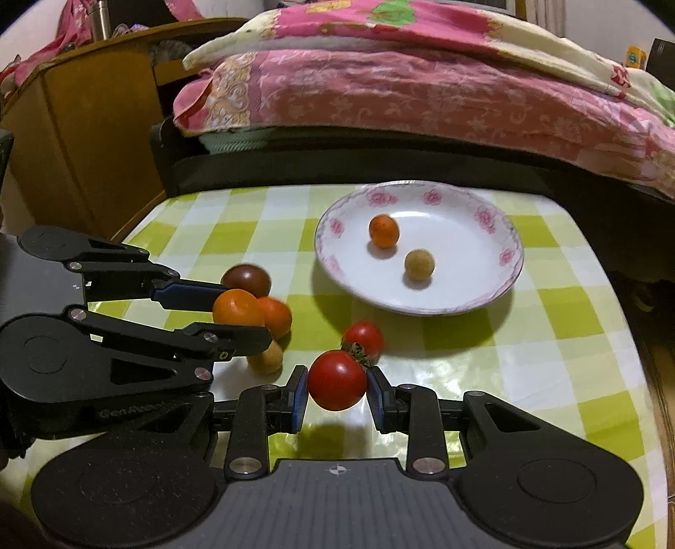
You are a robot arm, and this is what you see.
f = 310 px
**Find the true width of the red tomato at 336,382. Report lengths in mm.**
approx. 25 mm

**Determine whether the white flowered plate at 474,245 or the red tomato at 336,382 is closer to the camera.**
the red tomato

